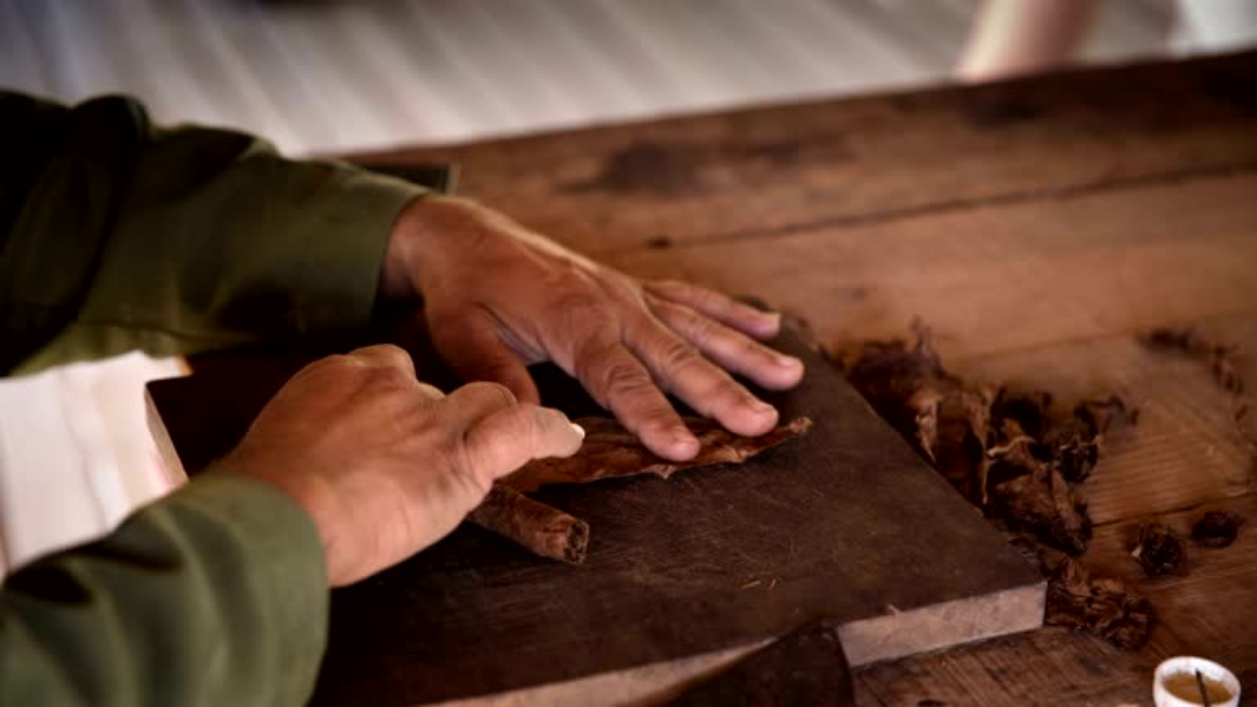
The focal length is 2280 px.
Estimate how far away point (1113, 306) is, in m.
1.275
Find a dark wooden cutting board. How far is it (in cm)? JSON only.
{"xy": [660, 558], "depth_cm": 100.7}
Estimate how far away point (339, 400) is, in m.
1.007
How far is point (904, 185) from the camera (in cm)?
143.3
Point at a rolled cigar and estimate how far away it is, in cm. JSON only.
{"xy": [532, 524], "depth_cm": 101.0}
